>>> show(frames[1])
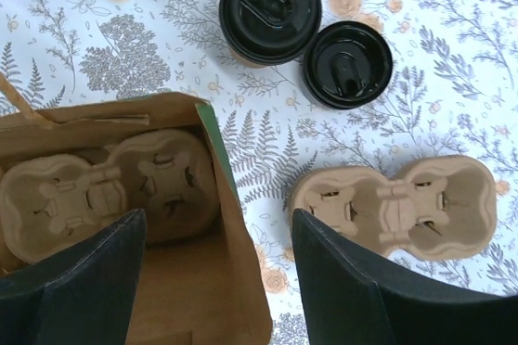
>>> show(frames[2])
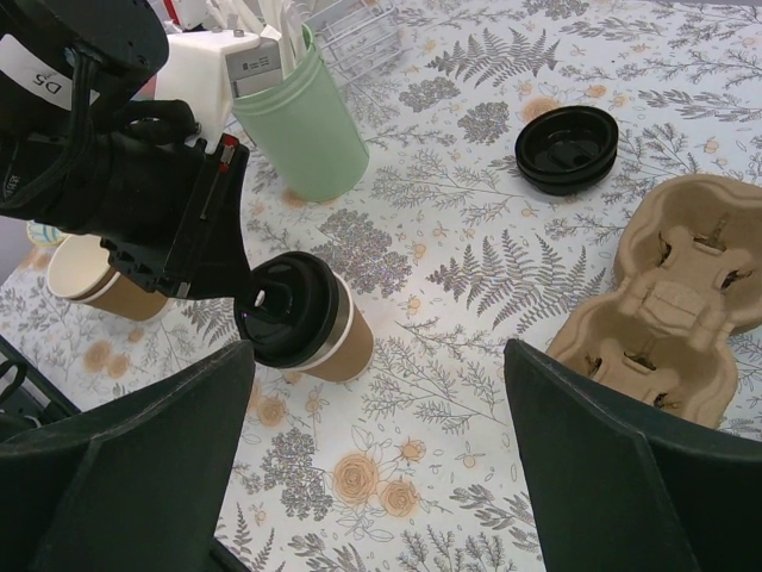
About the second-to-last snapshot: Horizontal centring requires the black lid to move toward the left.
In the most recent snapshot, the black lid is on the right.
